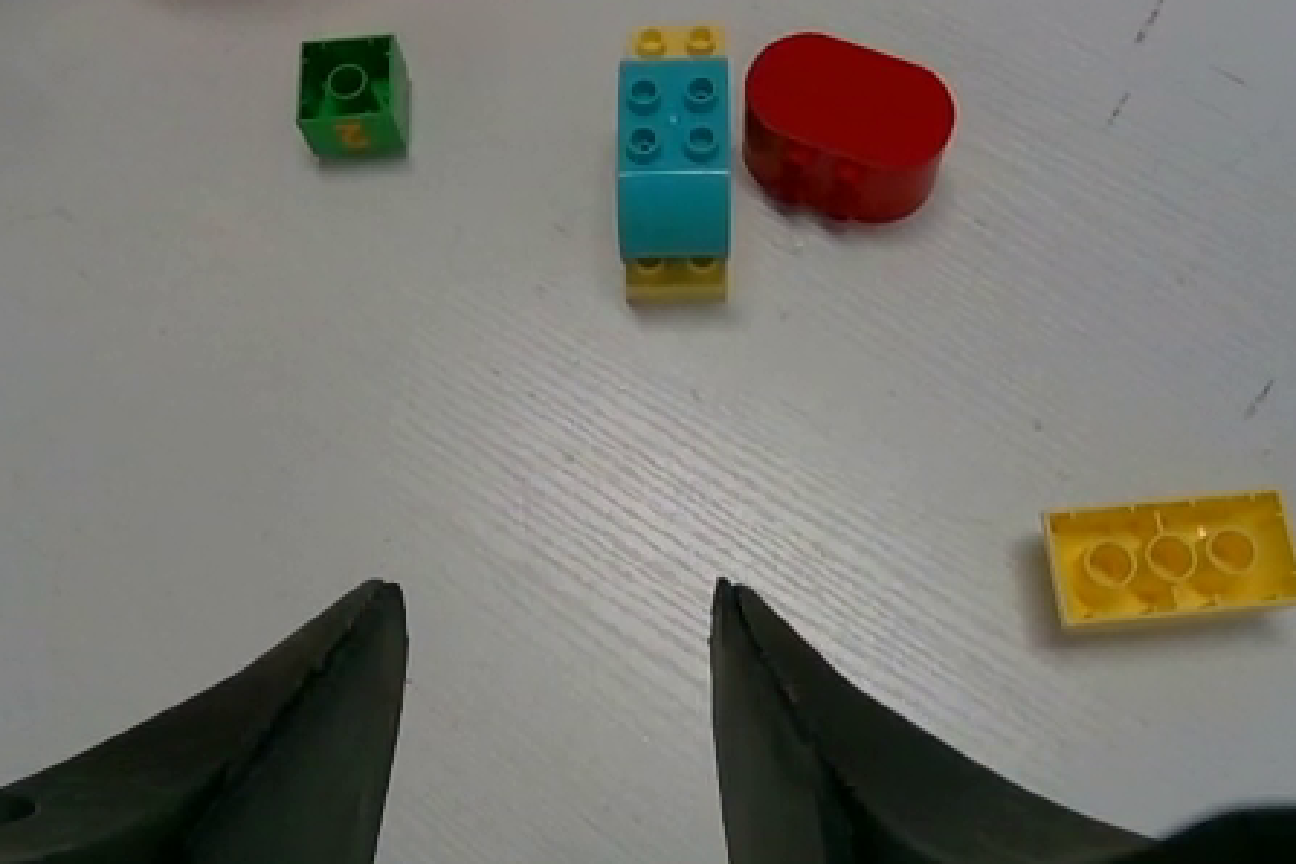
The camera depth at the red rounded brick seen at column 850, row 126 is 13 in.
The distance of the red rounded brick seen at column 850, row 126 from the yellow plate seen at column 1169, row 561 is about 6 in.
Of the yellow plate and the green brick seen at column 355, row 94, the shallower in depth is the yellow plate.
